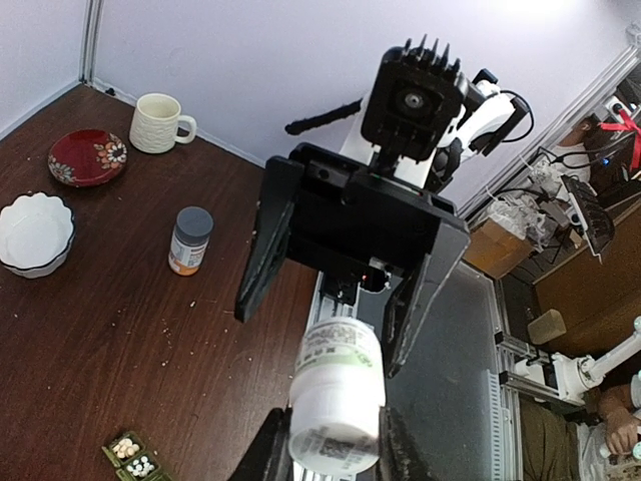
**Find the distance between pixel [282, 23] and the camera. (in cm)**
54.4 centimeters

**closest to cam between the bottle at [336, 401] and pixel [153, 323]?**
The bottle at [336, 401]

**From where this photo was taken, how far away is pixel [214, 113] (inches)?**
27.8 inches

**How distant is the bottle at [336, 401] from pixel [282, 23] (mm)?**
669 millimeters

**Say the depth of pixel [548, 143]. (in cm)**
59.8 centimeters

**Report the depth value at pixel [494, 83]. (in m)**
0.398 meters

